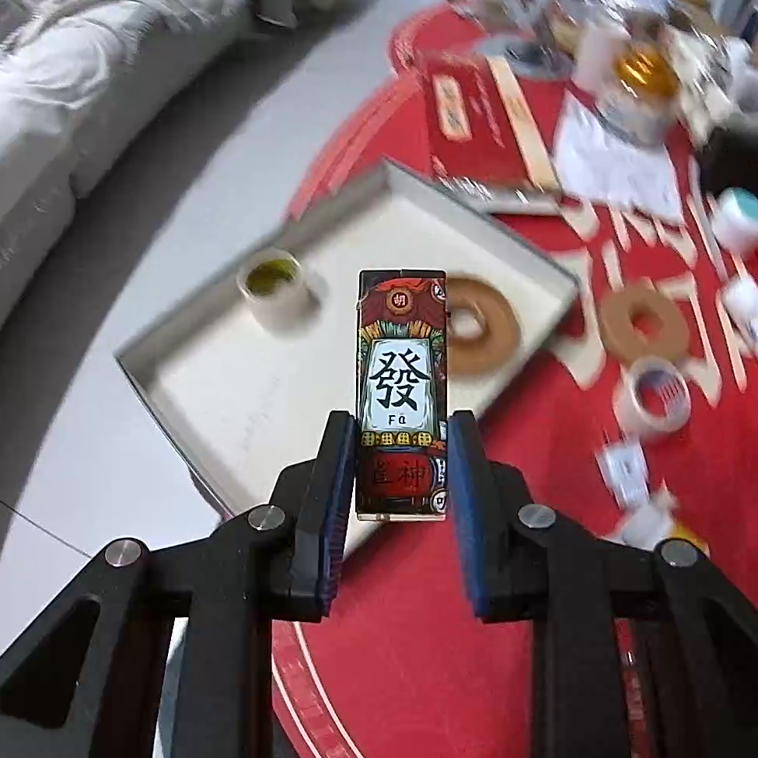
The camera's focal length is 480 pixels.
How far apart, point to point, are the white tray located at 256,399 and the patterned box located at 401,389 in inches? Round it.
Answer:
9 inches.
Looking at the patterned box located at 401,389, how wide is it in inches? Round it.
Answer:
1 inch.
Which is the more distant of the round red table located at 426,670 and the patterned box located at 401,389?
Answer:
The round red table.
